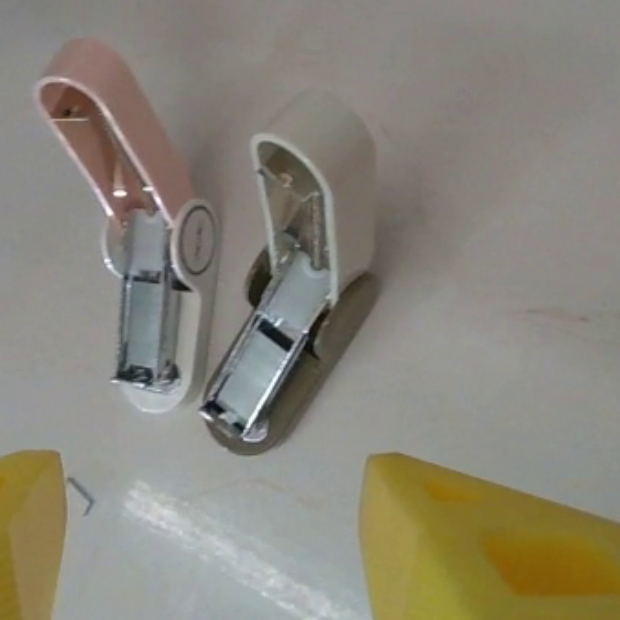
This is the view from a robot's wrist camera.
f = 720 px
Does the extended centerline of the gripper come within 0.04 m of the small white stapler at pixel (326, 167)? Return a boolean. True
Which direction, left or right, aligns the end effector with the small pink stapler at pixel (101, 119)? left
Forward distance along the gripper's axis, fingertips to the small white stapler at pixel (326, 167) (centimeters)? 6.2
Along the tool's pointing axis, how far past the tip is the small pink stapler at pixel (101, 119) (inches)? 4.6
